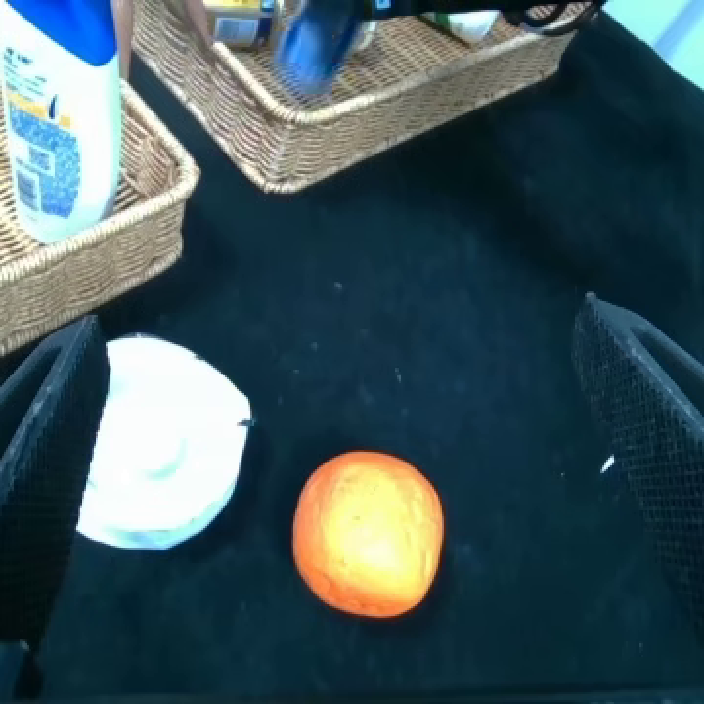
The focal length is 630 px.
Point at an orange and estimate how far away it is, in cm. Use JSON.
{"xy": [368, 521], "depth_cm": 27.7}
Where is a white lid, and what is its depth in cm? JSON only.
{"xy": [173, 433], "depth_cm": 32.1}
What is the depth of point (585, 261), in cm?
49.7
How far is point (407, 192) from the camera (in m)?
0.489
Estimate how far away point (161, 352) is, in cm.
32.7
